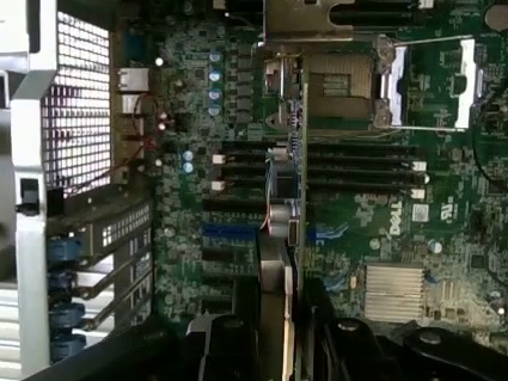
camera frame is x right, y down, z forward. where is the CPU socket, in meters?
(0.076, -0.061, 0.352)
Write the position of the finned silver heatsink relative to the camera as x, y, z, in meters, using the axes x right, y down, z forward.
(0.117, 0.096, 0.358)
